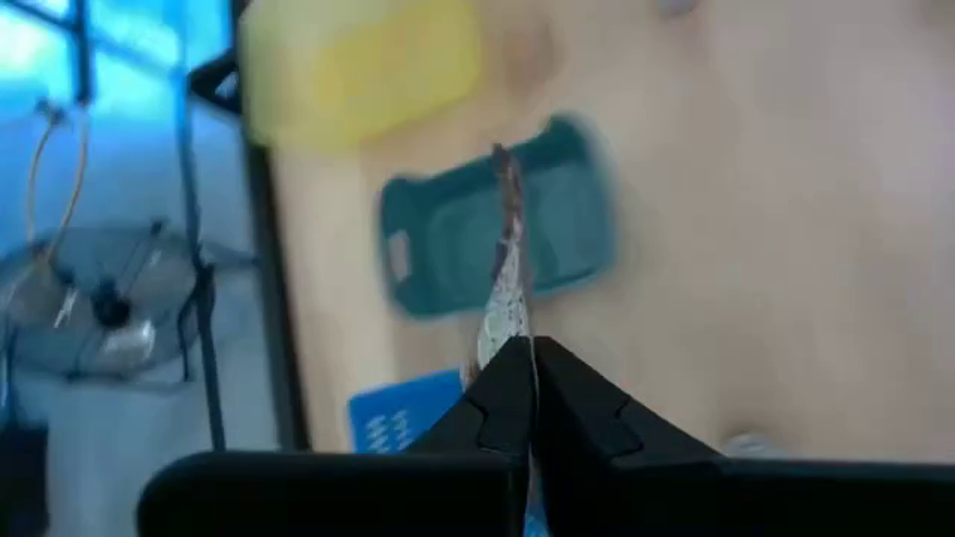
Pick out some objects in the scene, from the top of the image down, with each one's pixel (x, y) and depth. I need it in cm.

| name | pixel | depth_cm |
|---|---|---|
| yellow plastic container | [326, 75] | 44.5 |
| blue plastic object | [439, 234] | 37.4 |
| blue plastic object | [385, 419] | 32.1 |

